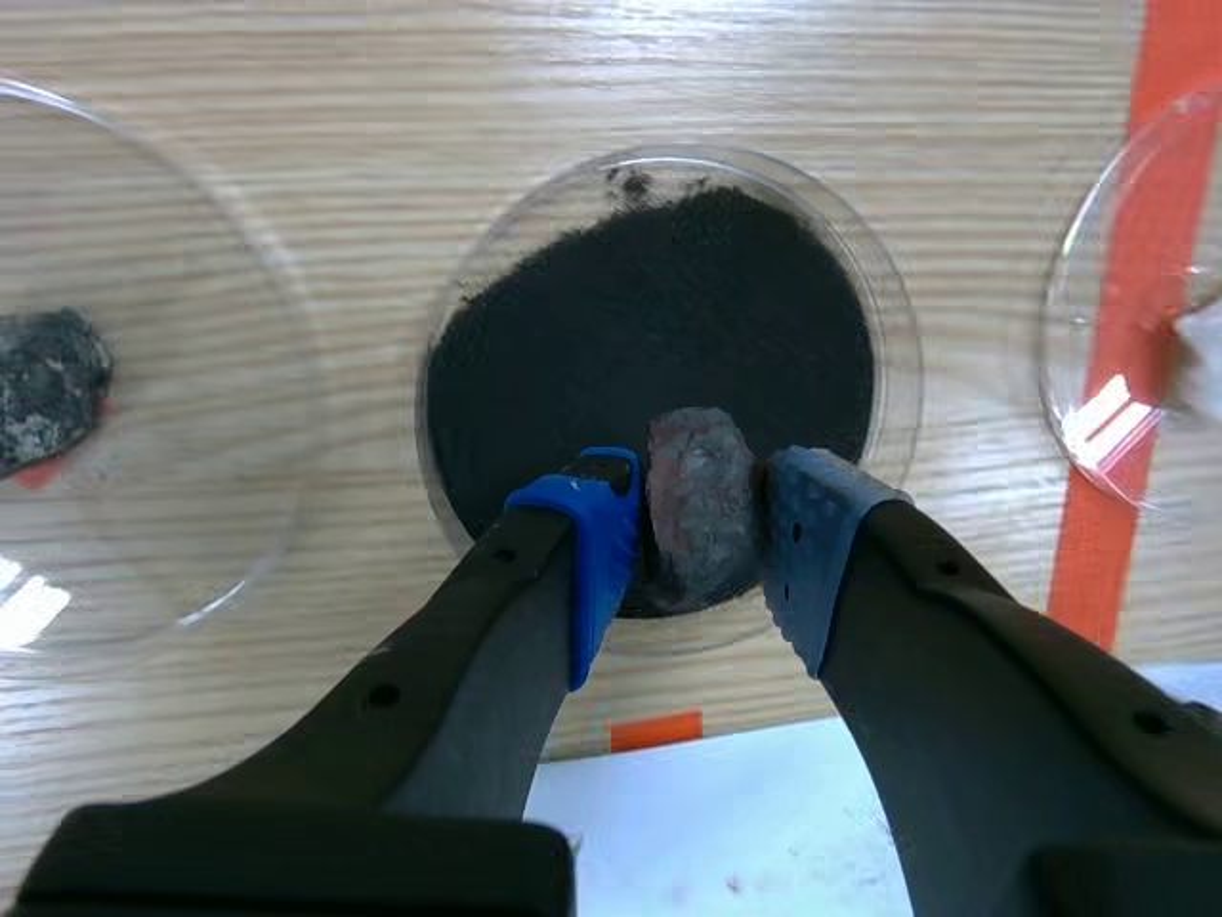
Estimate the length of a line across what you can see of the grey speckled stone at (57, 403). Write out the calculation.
Physical size ≈ 2.8 cm
Opposite edges: (57, 310), (57, 472)
Apparent size = 472 − 310 = 162 px
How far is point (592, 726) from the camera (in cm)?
16.4
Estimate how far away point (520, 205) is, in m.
0.130
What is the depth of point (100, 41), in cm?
11.2
